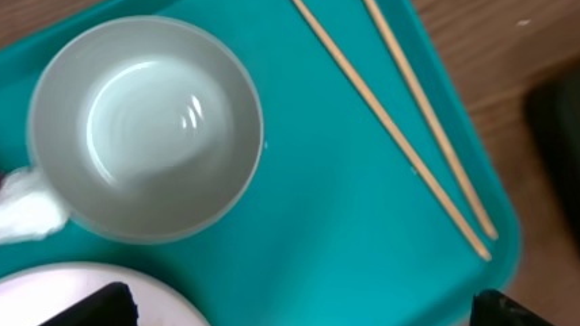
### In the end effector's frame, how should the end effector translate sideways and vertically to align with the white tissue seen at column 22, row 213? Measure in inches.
Go 6.0 inches left and 2.4 inches down.

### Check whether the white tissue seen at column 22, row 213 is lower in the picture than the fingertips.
No.

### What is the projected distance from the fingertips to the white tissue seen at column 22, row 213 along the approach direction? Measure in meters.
0.125 meters in the pointing direction.

